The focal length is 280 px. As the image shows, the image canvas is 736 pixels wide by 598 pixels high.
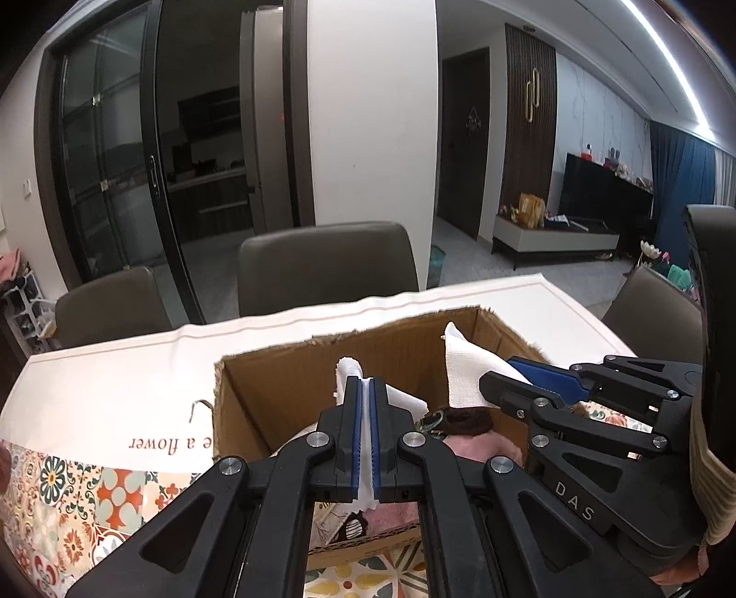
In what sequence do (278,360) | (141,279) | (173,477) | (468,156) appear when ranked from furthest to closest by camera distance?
(468,156), (141,279), (173,477), (278,360)

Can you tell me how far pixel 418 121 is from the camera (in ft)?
3.43

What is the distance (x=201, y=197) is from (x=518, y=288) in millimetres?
3179

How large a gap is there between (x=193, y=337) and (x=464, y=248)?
2.55 metres

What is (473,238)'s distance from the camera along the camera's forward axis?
2784 mm

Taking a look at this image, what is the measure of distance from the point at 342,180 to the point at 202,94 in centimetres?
263.2

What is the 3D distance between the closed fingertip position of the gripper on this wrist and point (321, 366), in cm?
9.7

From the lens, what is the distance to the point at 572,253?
226.4cm

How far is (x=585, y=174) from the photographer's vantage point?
6.537 ft

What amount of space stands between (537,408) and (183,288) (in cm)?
160.3

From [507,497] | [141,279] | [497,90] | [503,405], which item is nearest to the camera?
[507,497]

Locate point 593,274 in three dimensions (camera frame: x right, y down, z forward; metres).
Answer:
(2.363, -0.395, 2.206)

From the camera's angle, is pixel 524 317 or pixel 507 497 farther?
pixel 524 317

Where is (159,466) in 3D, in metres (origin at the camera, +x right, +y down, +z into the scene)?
(-0.251, 0.187, 0.240)

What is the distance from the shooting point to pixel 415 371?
263 millimetres

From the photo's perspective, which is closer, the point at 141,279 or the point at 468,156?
the point at 141,279

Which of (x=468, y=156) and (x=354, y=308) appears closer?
(x=354, y=308)

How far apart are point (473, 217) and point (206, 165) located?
3092mm

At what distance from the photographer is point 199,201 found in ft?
8.45

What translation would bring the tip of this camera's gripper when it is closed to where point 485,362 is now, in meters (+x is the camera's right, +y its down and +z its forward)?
(0.070, -0.006, 0.021)

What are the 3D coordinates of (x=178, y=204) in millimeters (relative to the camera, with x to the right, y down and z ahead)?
(-2097, -1217, 2516)

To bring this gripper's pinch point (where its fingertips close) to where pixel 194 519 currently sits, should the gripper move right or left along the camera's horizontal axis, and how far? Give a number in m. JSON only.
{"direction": "left", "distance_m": 0.043}

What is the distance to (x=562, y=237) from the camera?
2088mm

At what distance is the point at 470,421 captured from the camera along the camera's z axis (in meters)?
0.24

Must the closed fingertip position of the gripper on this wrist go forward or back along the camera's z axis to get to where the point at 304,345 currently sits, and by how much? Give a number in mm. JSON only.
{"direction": "forward", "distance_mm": 76}

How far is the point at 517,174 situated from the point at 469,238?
2.958 ft

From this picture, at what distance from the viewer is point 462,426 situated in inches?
9.40
